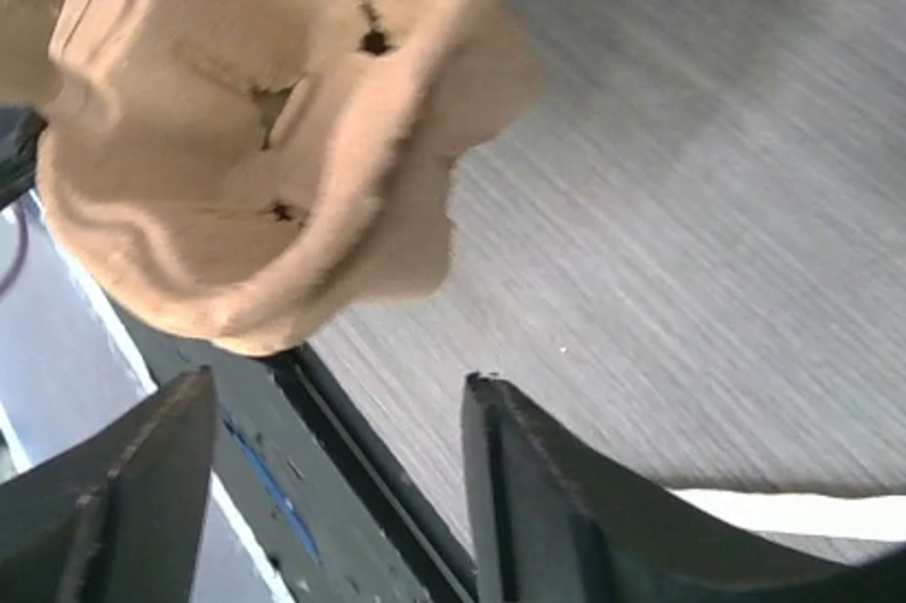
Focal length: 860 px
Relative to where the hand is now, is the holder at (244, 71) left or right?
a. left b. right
a
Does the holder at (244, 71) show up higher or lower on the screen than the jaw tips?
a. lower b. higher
b
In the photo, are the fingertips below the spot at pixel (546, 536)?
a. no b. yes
a
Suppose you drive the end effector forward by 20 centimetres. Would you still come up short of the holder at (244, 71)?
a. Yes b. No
b
